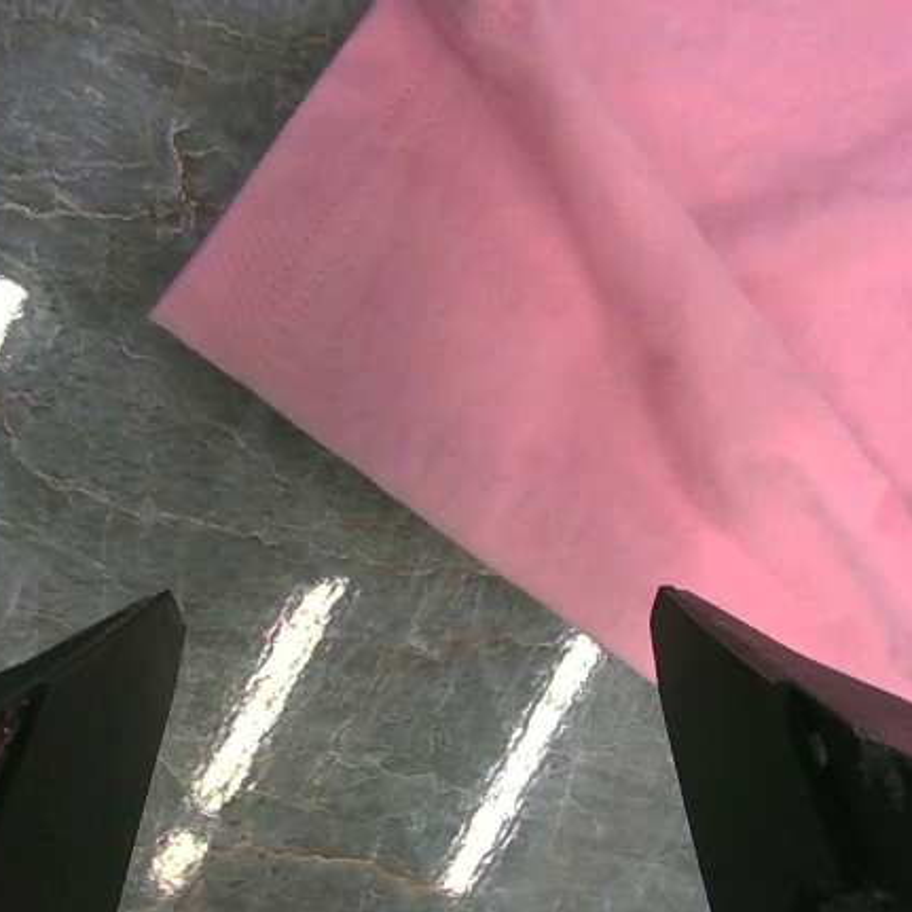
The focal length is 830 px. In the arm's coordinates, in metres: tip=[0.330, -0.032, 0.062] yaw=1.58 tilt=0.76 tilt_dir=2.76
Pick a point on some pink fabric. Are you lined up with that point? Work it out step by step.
Pink fabric: pixel (695, 295)
Spot straight below the gripper: (341, 550)
Error right in the picture ≈ 0.075 m
Error up in the picture ≈ 0.058 m
Picture right, in the arm's axes = (cos(yaw), sin(yaw)) = (cos(1.58), sin(1.58)) = (-0.009, 1.000)
Picture up, in the arm's axes = (-sin(yaw), cos(yaw)) = (-1.000, -0.009)
Move = error right × picture right + error up × picture up = 0.075 × (-0.009, 1.000) + 0.058 × (-1.000, -0.009) = (-0.059, 0.074) m
Target = tip + move = (0.330, -0.032) + (-0.059, 0.074) = (0.271, 0.042) m
Length of the move = √((-0.059)² + 0.074²) = 0.095 m
Lined up (within 0.02 m)? 0.095 ≥ 0.02, so no
